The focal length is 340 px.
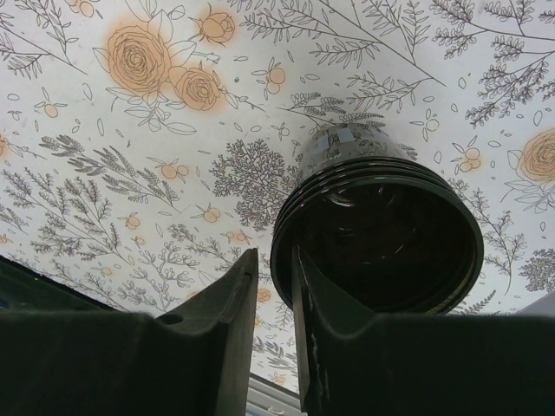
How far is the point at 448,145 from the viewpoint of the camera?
0.752 ft

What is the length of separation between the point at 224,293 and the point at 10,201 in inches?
11.04

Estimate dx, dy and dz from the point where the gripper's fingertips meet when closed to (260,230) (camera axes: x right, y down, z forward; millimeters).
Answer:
(-13, -4, 129)

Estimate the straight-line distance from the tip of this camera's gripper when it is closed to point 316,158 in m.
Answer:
0.053

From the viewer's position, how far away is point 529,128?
0.720 ft

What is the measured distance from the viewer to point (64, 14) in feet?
0.667

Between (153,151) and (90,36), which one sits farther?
(153,151)

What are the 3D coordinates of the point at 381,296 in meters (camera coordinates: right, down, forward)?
(0.051, 0.042, 0.166)

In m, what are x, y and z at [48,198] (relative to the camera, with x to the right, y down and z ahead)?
(-0.187, -0.011, 0.276)

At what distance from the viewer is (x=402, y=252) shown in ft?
0.576

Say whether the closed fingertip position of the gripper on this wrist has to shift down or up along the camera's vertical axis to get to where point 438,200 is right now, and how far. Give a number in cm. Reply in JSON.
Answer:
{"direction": "up", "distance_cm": 2.4}

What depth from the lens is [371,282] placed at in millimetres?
171

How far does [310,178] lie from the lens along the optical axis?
140 mm

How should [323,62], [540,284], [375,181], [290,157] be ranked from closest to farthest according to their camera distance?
[375,181], [323,62], [290,157], [540,284]

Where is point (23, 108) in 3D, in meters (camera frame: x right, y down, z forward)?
(-0.178, -0.072, 0.236)

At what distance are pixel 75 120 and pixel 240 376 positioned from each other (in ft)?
0.744

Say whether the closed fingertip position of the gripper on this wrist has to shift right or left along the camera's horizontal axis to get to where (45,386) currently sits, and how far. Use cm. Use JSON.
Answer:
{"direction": "left", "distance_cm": 1.9}

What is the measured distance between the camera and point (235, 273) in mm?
112

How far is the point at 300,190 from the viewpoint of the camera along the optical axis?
0.142 metres

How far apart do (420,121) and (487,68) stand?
0.047 m

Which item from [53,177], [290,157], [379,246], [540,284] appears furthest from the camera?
[540,284]

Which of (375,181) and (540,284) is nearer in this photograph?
(375,181)

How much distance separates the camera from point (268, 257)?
292mm

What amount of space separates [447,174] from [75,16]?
0.262 metres

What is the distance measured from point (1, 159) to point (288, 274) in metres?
0.251

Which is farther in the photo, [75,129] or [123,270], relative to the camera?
[123,270]

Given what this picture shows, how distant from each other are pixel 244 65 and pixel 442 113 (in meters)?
0.130
